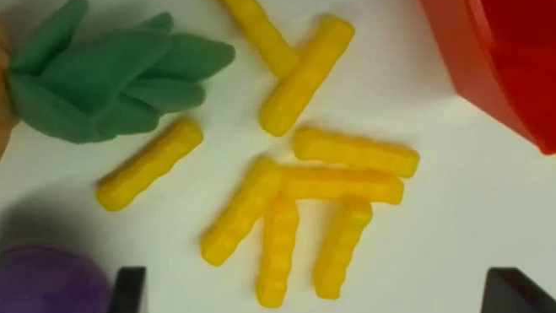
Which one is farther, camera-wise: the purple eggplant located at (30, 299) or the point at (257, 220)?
The point at (257, 220).
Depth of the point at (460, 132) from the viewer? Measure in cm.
28.6 cm.
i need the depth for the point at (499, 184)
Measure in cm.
29.7 cm.
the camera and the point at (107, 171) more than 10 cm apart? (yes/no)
Yes.
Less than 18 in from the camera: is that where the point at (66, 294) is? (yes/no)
Yes.
